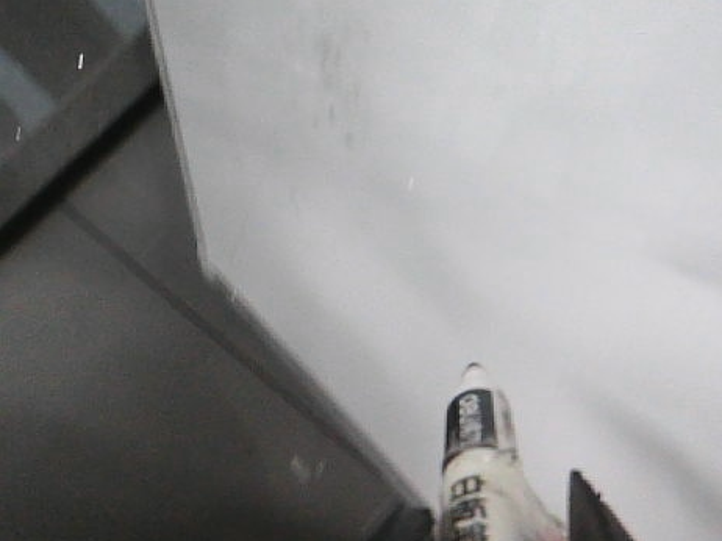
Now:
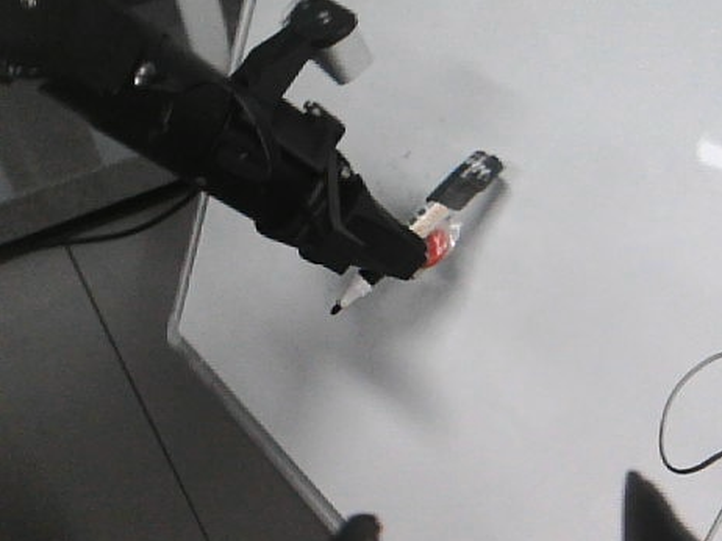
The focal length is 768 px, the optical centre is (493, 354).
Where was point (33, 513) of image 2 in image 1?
[158, 465]
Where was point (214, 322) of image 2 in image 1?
[225, 251]
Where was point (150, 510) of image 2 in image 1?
[270, 431]
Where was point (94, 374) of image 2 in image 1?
[154, 325]
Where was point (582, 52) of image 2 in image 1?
out of view
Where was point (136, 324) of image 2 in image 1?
[173, 264]
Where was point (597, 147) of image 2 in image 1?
out of view
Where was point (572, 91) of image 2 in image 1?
out of view
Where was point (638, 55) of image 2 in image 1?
out of view
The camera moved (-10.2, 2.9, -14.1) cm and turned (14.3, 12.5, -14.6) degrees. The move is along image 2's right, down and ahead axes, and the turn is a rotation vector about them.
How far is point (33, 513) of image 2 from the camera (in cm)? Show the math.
Same point in image 1: (158, 465)
Lens distortion: small
With the camera's turn undone = (158, 465) rotated by (-14.3, -12.5, 14.6) degrees = (-144, 568)
Shift in x = -144 - 33 = -177 px
Pixels from centre = -144 - 493 = -637 px
Depth = (focal length · move right - pixels from centre · move ahead) / shift = (768 · (-10.2) - (-637) · (-14.1)) / (-177) = (-7833.6 - 8981.7) / (-177) = -16815.3 / (-177) = 95.0 cm
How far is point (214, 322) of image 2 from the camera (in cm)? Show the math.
Same point in image 1: (225, 251)
Lens distortion: small
With the camera's turn undone = (225, 251) rotated by (-14.3, -12.5, 14.6) degrees = (39, 349)
Shift in x = 39 - 214 = -175 px
Pixels from centre = 39 - 493 = -454 px
Depth = (focal length · move right - pixels from centre · move ahead) / shift = (768 · (-10.2) - (-454) · (-14.1)) / (-175) = (-7833.6 - 6401.4) / (-175) = -14235 / (-175) = 81.3 cm
